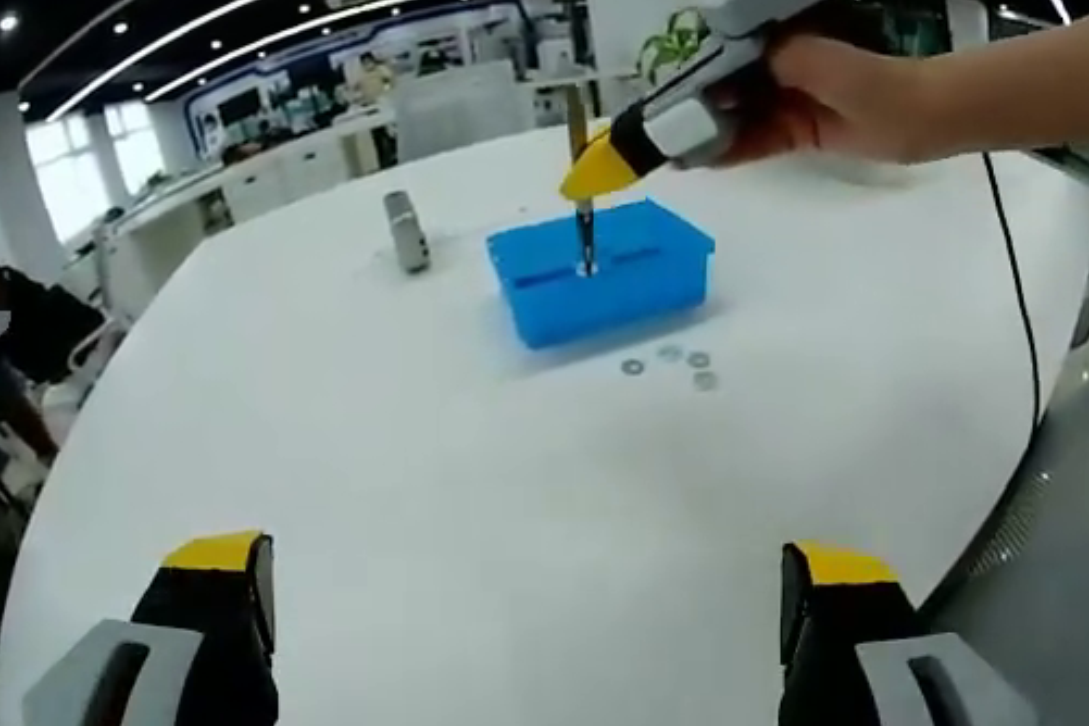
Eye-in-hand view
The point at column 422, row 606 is 0 millimetres above the table.
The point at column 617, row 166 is 149 millimetres above the table.
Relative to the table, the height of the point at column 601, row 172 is 146 millimetres.
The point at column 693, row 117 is 175 millimetres above the table.
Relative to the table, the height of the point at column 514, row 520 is 0 millimetres.
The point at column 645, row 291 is 27 millimetres above the table.
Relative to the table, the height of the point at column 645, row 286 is 32 millimetres.
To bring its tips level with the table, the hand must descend 101 millimetres.
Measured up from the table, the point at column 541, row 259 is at 21 millimetres.
